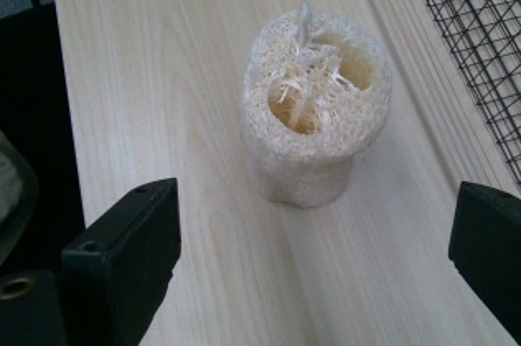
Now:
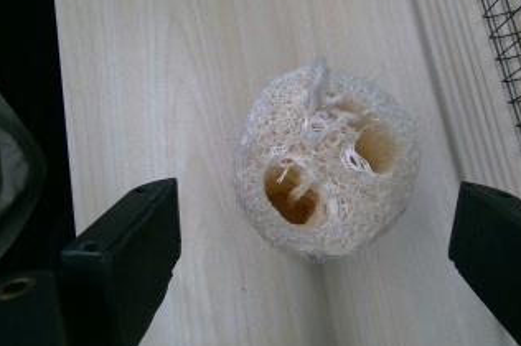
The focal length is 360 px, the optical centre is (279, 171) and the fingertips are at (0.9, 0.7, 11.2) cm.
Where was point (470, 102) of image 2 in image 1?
[427, 72]
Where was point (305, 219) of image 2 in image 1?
[305, 132]
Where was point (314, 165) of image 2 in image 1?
[307, 84]
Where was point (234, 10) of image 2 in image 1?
[219, 14]
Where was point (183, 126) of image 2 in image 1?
[181, 110]
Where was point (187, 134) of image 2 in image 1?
[185, 116]
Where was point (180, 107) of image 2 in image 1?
[177, 95]
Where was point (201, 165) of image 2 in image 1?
[201, 141]
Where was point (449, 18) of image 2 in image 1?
[399, 9]
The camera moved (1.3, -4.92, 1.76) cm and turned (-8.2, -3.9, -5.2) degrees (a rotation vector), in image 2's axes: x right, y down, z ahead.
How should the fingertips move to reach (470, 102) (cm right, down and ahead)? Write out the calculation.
Match in image 1: (427, 72)
Lens distortion: small
With the camera's turn undone = (427, 72) rotated by (8.2, 3.9, 5.2) degrees = (477, 26)
Parallax in y = 26 - 102 = -76 px
Pixels from centre = 26 - 171 = -145 px
Depth = (focal length × move down - pixels from centre × move ahead) / parallax = (360 × (-4.92) - (-145) × 1.76) / (-76) = (-1771.2 - (-255.2)) / (-76) = -1516 / (-76) = 19.9 cm
Right of the camera = (x - centre x) × depth / focal length = (470 - 279) × 19.9 / 360 = 10.6 cm
Down from the camera = (y - centre y) × depth / focal length = (102 - 171) × 19.9 / 360 = -3.8 cm
Offset = (right, down, depth) - fingertips = (10.6, -3.8, 19.9) - (0.9, 0.7, 11.2) = (9.7, -4.5, 8.7) cm
Between the fingers? no
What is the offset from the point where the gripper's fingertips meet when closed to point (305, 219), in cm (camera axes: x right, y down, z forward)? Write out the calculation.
Match in image 1: (305, 132)
Lens distortion: small
With the camera's turn undone = (305, 132) rotated by (8.2, 3.9, 5.2) degrees = (337, 82)
Parallax in y = 82 - 219 = -137 px
Pixels from centre = 82 - 171 = -89 px
Depth = (focal length × move down - pixels from centre × move ahead) / parallax = (360 × (-4.92) - (-89) × 1.76) / (-137) = (-1771.2 - (-156.64)) / (-137) = -1614.56 / (-137) = 11.8 cm
Right of the camera = (x - centre x) × depth / focal length = (305 - 279) × 11.8 / 360 = 0.9 cm
Down from the camera = (y - centre y) × depth / focal length = (219 - 171) × 11.8 / 360 = 1.6 cm
Offset = (right, down, depth) - fingertips = (0.9, 1.6, 11.8) - (0.9, 0.7, 11.2) = (0.0, 0.9, 0.6) cm
Between the fingers? maybe
